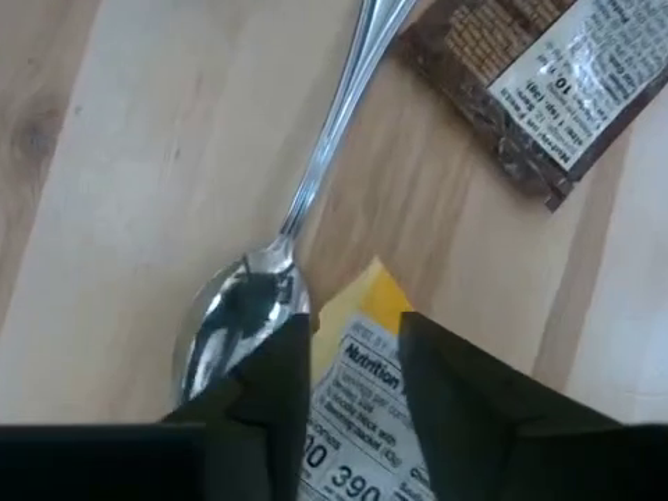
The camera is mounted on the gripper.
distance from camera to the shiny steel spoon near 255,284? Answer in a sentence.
It's 13.0 cm away.
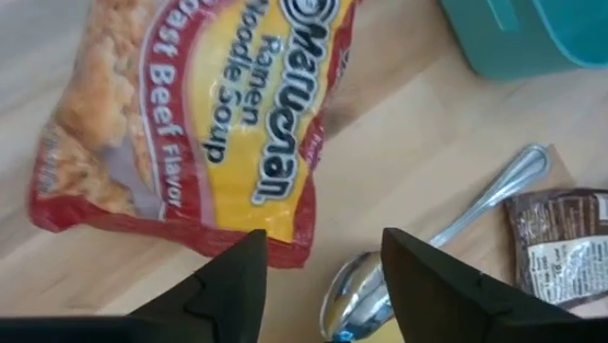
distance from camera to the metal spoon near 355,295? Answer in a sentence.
It's 16.5 cm away.
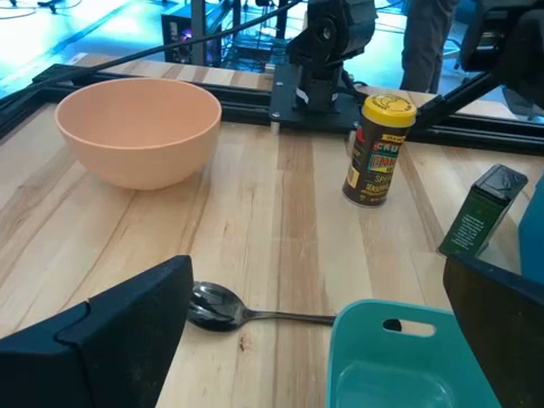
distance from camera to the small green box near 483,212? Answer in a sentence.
It's 29.5 cm away.
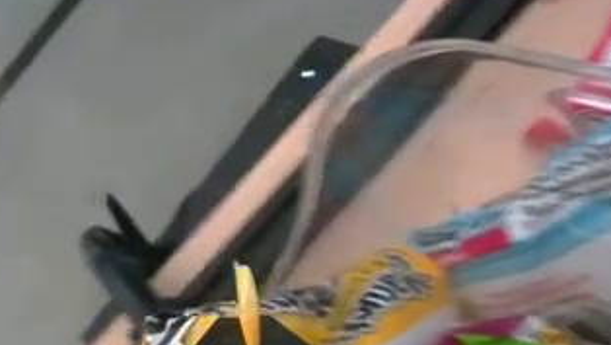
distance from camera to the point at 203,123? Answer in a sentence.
It's 142.3 cm away.
